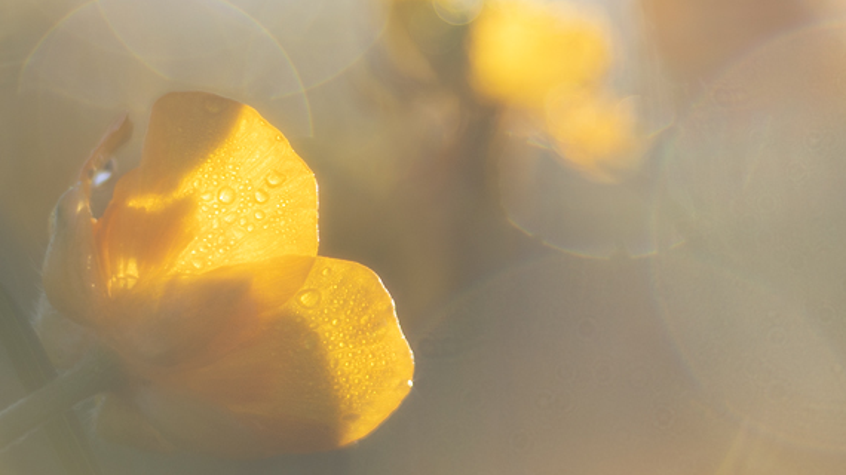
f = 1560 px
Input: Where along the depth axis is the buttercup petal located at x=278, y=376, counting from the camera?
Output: 6.4 centimetres
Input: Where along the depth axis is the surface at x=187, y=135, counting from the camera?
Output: 6.4 centimetres
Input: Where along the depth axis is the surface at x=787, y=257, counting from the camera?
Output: 9.2 centimetres
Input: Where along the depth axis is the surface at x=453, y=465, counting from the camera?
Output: 8.5 centimetres
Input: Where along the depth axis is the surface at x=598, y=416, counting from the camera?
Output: 8.7 centimetres
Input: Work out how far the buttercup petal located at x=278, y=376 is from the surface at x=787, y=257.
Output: 3.8 centimetres
